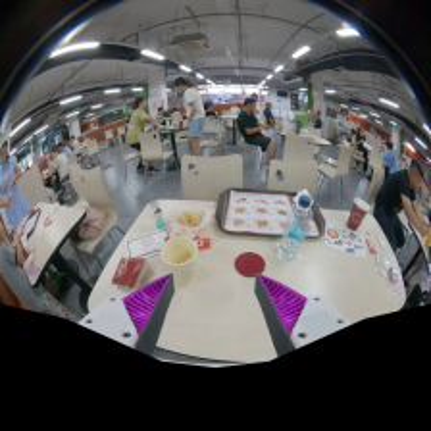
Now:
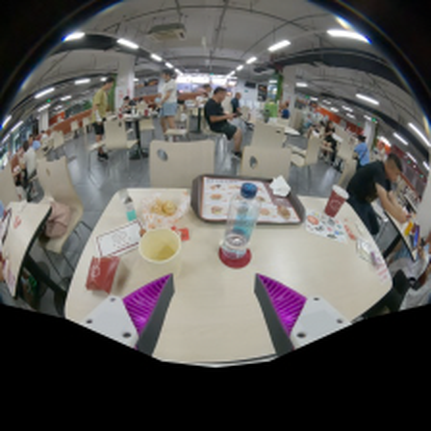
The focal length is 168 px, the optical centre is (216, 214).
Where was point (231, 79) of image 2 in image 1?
[263, 89]
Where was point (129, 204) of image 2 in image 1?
[159, 214]
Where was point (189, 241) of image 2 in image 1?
[209, 250]
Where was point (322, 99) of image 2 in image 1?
[351, 105]
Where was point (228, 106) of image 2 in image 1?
[262, 117]
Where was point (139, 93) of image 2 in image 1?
[173, 104]
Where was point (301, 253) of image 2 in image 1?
[316, 266]
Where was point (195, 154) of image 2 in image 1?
[224, 168]
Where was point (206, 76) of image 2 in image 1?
[238, 85]
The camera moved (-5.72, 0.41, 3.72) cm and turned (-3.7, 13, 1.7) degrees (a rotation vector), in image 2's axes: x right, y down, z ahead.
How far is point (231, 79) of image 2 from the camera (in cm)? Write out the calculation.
Same point in image 1: (263, 89)
Lens distortion: too large to triangulate
Depth: about 537.8 cm
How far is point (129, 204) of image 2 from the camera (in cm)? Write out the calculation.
Same point in image 1: (159, 214)
Lens distortion: too large to triangulate
Depth: about 47.2 cm
